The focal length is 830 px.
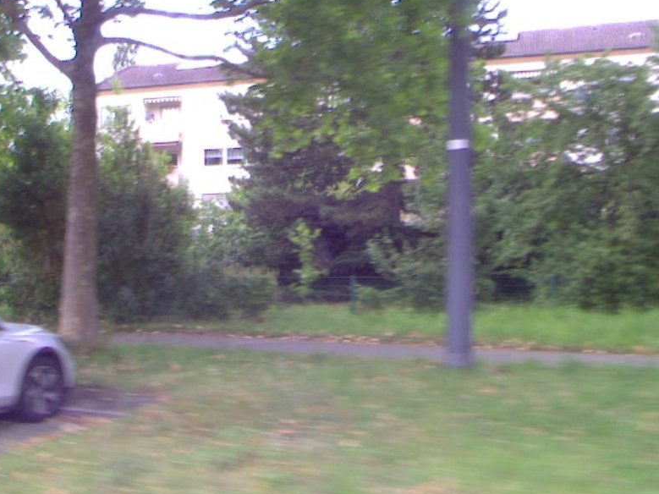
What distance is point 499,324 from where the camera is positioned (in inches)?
702

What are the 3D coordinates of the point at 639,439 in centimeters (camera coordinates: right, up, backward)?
(225, -136, -625)

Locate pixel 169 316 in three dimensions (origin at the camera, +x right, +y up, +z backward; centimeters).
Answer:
(-426, -178, -2173)

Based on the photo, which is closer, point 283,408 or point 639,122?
point 283,408

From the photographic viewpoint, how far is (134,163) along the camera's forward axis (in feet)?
75.1

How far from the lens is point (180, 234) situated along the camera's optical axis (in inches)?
863

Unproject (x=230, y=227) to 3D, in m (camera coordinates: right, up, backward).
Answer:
(-3.63, 0.70, -30.09)

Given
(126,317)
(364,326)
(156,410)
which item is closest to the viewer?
(156,410)

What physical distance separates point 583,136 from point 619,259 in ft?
9.57

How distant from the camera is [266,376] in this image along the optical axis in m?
10.2

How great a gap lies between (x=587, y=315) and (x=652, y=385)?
8301mm

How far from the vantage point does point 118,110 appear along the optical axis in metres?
22.5

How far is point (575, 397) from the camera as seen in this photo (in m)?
8.75

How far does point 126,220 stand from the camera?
18.9 m

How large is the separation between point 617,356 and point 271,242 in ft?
56.2

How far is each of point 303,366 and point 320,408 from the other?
386cm

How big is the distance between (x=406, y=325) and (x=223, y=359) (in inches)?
217

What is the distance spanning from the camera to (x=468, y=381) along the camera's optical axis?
1069 centimetres

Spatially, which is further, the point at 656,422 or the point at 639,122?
the point at 639,122

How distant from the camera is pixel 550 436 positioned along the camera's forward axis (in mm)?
6683

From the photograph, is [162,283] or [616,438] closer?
[616,438]

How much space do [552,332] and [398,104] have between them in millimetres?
5263

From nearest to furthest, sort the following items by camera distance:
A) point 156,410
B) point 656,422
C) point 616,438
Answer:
point 616,438 → point 656,422 → point 156,410
